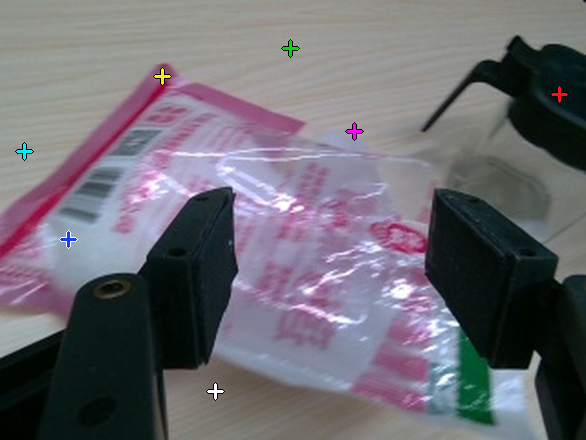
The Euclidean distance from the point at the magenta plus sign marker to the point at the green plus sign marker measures 9.5 cm.
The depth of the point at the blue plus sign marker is 17.0 cm.
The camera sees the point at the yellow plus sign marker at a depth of 24.5 cm.
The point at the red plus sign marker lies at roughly 19.0 cm from the camera.
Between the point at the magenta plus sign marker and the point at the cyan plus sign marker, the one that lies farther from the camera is the point at the magenta plus sign marker.
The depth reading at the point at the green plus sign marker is 31.6 cm.
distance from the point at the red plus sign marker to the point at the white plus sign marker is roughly 21.4 cm
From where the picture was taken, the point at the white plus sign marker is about 17.1 cm away.
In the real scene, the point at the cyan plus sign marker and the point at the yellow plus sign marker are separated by 8.7 cm, point to point.
